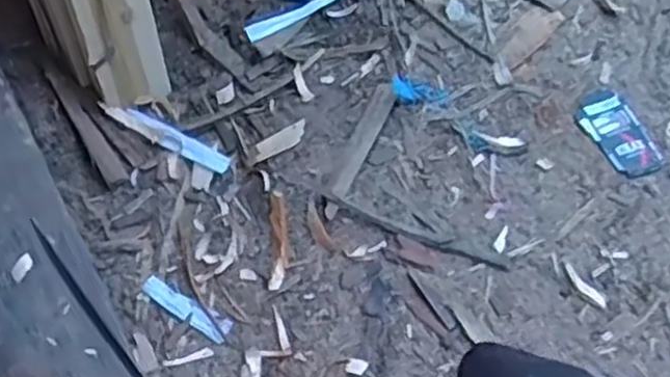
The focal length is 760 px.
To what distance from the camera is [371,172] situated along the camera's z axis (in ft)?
2.936

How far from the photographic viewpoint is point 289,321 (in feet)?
2.673

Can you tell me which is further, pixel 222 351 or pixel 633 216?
pixel 633 216

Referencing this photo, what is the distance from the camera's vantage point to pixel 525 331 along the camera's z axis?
0.844 m

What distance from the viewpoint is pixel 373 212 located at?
874mm

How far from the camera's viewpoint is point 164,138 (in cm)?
89.7

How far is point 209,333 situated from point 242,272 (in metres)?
0.075

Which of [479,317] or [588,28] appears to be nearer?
[479,317]

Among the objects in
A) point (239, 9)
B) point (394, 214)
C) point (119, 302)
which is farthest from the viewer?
point (239, 9)

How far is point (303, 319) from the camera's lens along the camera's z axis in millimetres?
818

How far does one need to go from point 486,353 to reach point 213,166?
0.447 metres

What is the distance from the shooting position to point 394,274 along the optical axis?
849mm

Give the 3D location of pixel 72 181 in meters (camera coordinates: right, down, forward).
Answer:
(-0.296, -0.008, 0.837)

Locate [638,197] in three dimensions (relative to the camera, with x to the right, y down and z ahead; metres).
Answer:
(0.353, 0.010, 0.924)

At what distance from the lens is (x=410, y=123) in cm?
93.5

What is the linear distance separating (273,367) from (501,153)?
1.231 feet

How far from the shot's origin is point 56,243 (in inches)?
28.06

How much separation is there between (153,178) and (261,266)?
0.167 metres

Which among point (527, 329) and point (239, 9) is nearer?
point (527, 329)

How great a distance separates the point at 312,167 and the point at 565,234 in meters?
0.297

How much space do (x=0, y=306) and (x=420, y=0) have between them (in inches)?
25.20

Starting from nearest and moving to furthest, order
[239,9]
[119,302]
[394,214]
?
[119,302], [394,214], [239,9]

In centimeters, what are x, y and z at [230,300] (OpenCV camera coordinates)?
(-11.3, 12.0, 81.5)
